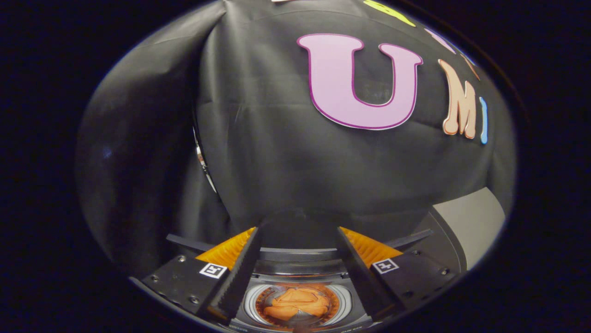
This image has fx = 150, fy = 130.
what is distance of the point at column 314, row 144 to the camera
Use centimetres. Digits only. 32.1
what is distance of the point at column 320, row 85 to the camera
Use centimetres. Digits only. 25.0
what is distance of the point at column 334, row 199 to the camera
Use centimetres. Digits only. 39.3
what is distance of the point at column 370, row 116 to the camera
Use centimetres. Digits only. 27.2
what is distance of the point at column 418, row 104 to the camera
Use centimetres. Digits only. 22.3
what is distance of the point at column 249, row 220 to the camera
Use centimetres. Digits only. 40.6
